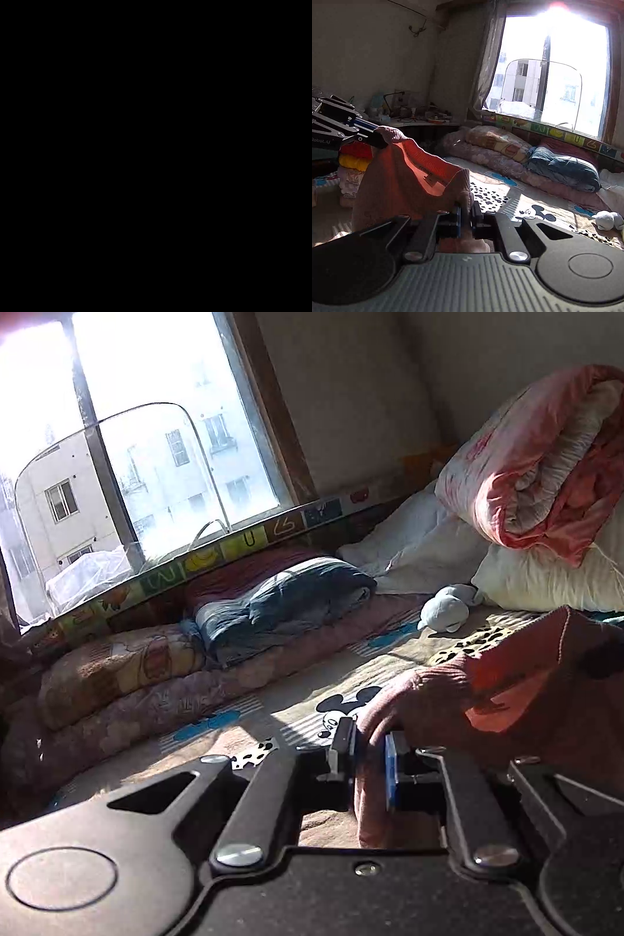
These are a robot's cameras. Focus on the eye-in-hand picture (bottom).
What's the depth to the pink knitted garment seen at column 554, row 712 (millimetres)? Answer in a sentence.
The distance between the camera and the pink knitted garment seen at column 554, row 712 comes out to 172 mm.
Check which of the small plush toy seen at column 446, row 610 and the blue folded blanket seen at column 286, row 602 is farther from the camera. Answer in a sentence.
Between the small plush toy seen at column 446, row 610 and the blue folded blanket seen at column 286, row 602, the one lying at greater depth is the blue folded blanket.
How far is pixel column 537, row 550 from me, looking through this camera (millimetres)? Answer in a sentence.
The distance from the camera to pixel column 537, row 550 is 962 mm.
camera to pixel column 482, row 498 distance pls
(in millimetres) Answer in a sentence.
The distance between the lens and pixel column 482, row 498 is 925 mm.
Range to pixel column 526, row 654 (millimetres)? Answer in a sentence.
In camera coordinates, pixel column 526, row 654 has a depth of 172 mm.
For this image, determine the depth of pixel column 81, row 493. (in millimetres) Answer in a sentence.
From where the picture was taken, pixel column 81, row 493 is about 1512 mm away.
From where this photo was taken, how far away is pixel column 433, row 513 (millimetres)? Answer in a sentence.
The distance between the camera and pixel column 433, row 513 comes out to 1425 mm.
